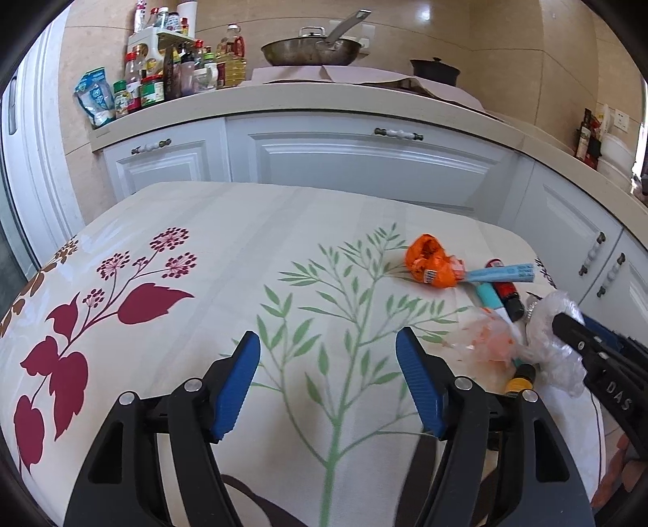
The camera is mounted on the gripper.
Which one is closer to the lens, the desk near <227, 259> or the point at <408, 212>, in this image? desk near <227, 259>
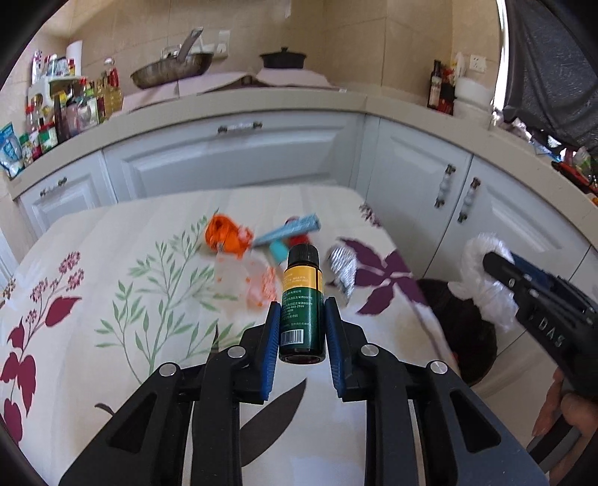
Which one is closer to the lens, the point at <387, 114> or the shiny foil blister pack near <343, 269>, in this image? shiny foil blister pack near <343, 269>
